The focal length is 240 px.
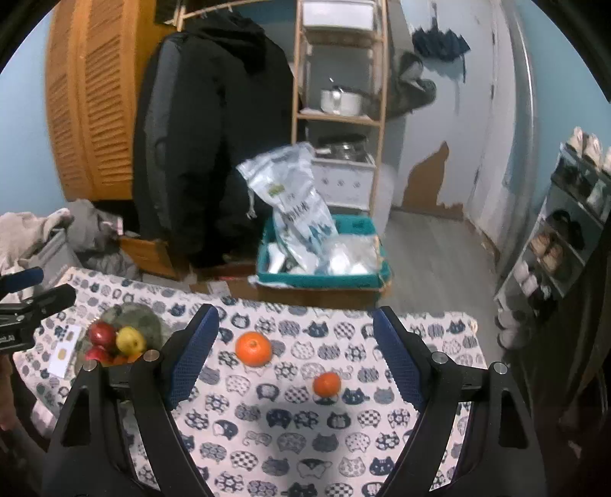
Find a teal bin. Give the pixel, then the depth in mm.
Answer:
(321, 279), 581 mm

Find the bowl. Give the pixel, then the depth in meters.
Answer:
(145,325), 0.422 meters

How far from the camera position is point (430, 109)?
1145mm

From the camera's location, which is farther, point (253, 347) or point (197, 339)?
point (253, 347)

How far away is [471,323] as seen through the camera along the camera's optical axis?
39.1 centimetres

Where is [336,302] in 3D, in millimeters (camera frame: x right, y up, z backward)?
(113, -152, -637)

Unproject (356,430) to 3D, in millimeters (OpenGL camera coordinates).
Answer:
(97, -290, -281)

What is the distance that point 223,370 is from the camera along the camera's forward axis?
35.6 centimetres

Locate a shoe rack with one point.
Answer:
(565,237)

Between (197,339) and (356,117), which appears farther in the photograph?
(356,117)

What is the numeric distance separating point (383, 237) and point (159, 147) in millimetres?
1249

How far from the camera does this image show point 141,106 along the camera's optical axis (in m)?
0.518

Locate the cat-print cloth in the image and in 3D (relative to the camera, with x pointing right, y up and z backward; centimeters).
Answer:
(267, 428), at (-4.3, -28.2, -28.6)

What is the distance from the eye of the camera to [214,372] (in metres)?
0.348

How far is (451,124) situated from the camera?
1.168 m

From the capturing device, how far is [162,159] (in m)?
0.559

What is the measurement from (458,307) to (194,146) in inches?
48.69

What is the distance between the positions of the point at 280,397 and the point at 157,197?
643 mm

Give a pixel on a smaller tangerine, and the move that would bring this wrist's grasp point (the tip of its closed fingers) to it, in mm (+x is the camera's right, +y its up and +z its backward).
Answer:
(327, 383), offset (49, -177, -194)

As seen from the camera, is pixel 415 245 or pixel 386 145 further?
pixel 415 245

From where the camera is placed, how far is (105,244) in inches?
31.08

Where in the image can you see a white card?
(65, 354)

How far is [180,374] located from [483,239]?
1.886 metres
